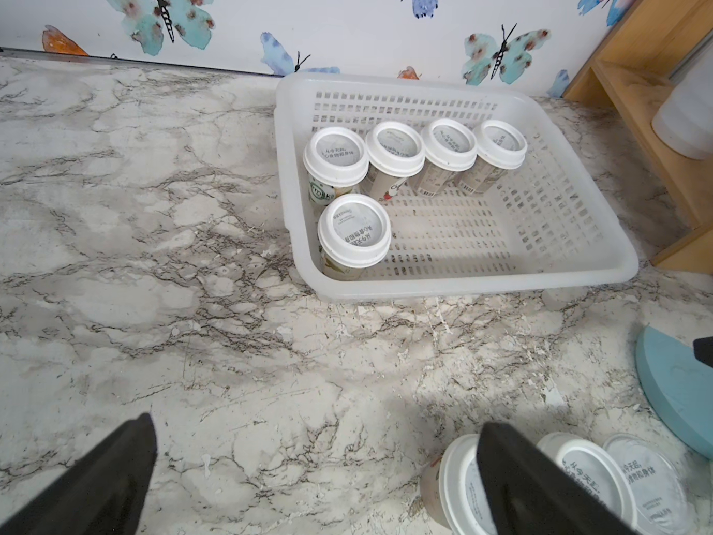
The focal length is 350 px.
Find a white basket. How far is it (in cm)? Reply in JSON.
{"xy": [529, 236], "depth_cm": 42.0}
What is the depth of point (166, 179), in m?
0.418
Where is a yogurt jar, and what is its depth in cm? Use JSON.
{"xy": [353, 225], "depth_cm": 32.5}
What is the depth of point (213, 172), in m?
0.437
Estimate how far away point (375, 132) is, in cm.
39.4
